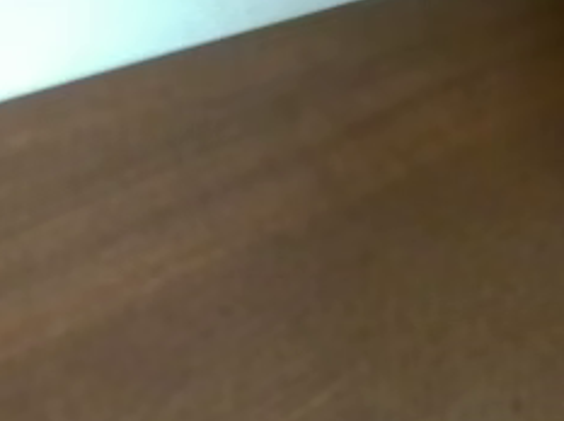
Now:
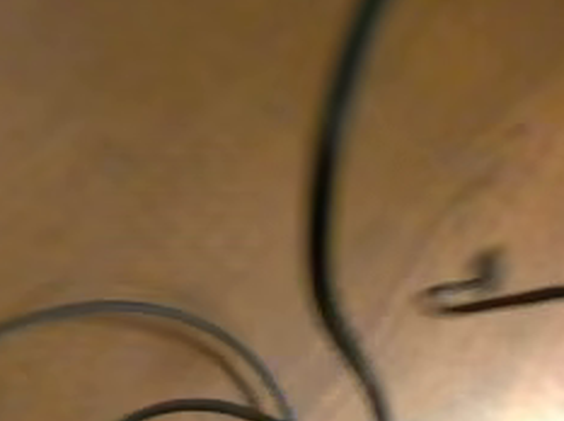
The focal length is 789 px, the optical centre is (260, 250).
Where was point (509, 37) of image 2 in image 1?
out of view
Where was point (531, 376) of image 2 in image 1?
out of view
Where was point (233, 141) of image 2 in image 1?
out of view
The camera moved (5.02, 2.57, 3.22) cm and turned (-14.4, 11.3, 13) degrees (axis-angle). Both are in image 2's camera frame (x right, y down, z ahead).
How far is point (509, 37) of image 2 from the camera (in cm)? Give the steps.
Match in image 1: out of view, so can't triangulate
Depth by eye ≈ 50.0 cm
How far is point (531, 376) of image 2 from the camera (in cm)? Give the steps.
Match in image 1: out of view, so can't triangulate
Depth by eye ≈ 39.0 cm
